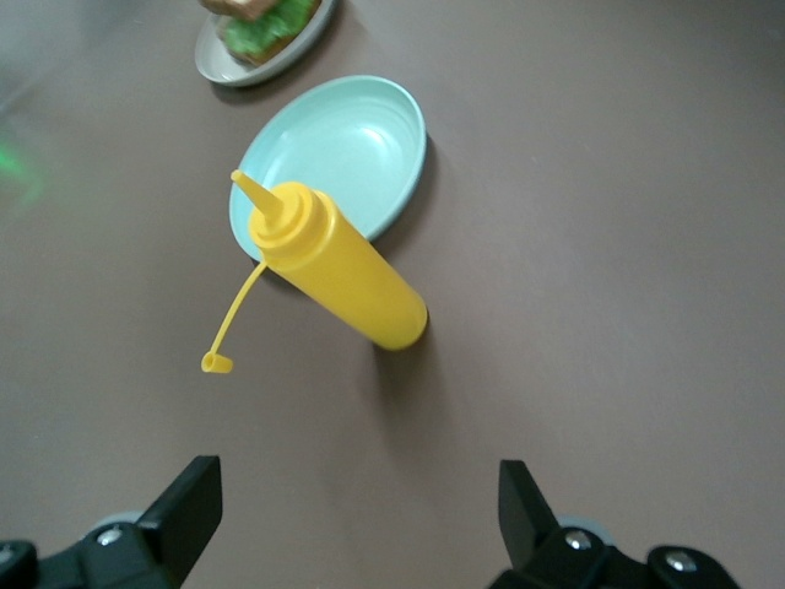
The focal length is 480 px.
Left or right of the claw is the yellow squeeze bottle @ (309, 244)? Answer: Left.
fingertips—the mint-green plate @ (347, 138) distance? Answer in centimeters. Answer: 35.2cm.
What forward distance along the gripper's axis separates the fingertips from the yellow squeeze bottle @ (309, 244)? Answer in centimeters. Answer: 7.2cm.
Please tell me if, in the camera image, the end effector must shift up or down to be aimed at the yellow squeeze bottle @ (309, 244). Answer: Up.
